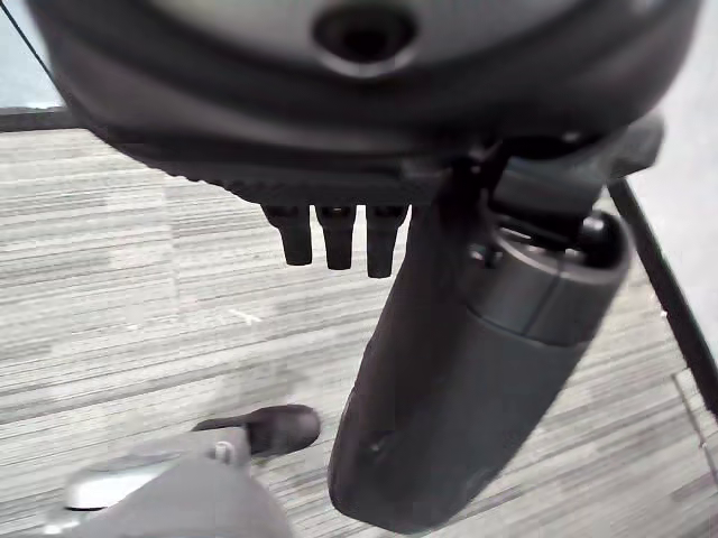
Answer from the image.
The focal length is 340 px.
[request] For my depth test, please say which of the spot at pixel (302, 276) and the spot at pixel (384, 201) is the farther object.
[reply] The spot at pixel (302, 276)
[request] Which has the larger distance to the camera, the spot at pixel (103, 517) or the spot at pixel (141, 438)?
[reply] The spot at pixel (141, 438)
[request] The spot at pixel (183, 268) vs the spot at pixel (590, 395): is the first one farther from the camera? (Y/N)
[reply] N
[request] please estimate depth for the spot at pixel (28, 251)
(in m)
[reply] 0.559 m
